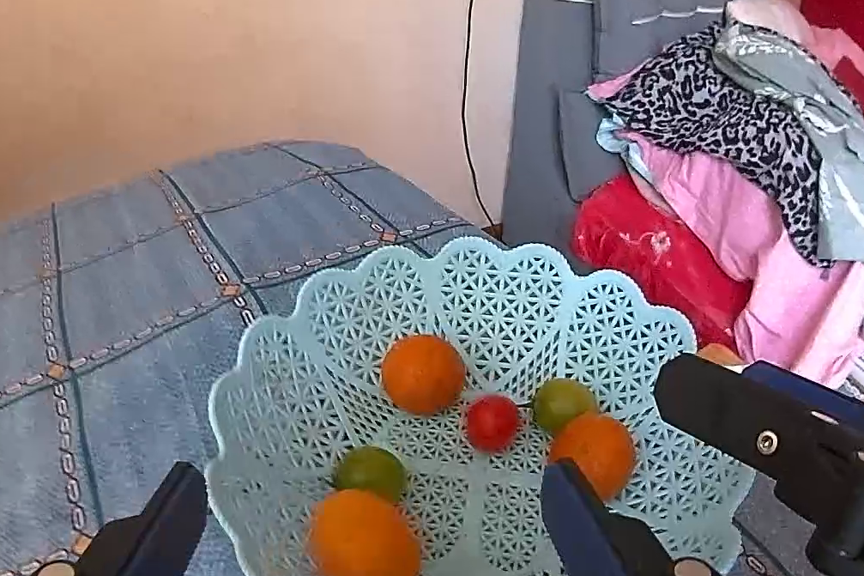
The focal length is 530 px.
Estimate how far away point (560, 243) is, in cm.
152.8
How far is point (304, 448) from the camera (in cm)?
21.7
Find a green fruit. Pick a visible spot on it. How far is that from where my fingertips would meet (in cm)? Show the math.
Where the fingertips would meet: at (372, 464), depth ≈ 13.1 cm
Green fruit: at (371, 470), depth ≈ 19.8 cm
Forward = object depth − fingertip depth = 19.8 − 13.1 = 6.7 cm
Right of the fingertips ≈ 0.0 cm
Down from the fingertips ≈ 2.1 cm
Total distance = √(forward² + right² + down²) = √(6.7² + 0.0² + 2.1²) = 7.0 cm
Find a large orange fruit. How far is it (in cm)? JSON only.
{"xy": [595, 443], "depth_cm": 20.1}
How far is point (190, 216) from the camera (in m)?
0.42
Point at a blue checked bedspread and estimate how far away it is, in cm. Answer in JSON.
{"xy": [4, 393], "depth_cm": 26.8}
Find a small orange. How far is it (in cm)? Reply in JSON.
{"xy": [362, 548], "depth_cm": 14.7}
